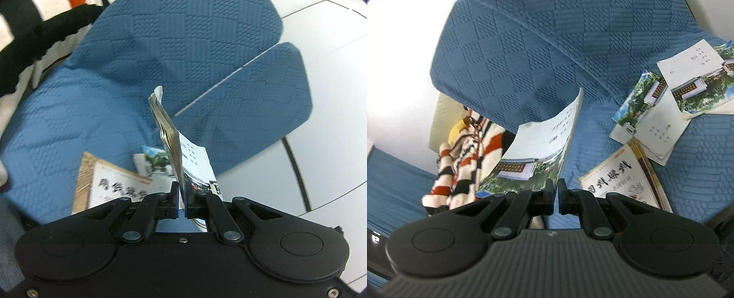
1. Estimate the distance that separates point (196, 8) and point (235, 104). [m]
roughly 0.288 m
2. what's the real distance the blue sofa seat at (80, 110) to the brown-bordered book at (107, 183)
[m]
roughly 0.204 m
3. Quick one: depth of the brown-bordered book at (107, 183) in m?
roughly 0.306 m
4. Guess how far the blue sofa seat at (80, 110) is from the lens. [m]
roughly 0.364 m
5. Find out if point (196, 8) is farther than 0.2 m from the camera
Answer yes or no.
yes
